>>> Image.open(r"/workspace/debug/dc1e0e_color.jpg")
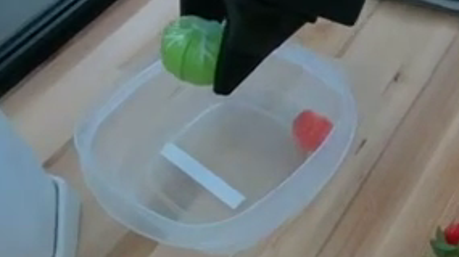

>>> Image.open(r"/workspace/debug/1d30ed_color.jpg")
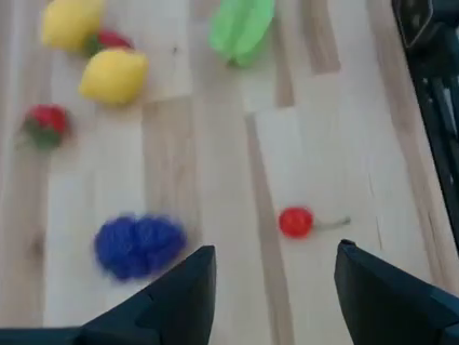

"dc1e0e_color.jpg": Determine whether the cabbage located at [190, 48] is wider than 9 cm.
Nope.

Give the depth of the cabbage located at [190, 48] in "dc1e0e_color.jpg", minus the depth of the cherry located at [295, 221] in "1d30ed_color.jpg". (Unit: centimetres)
7.7 cm.

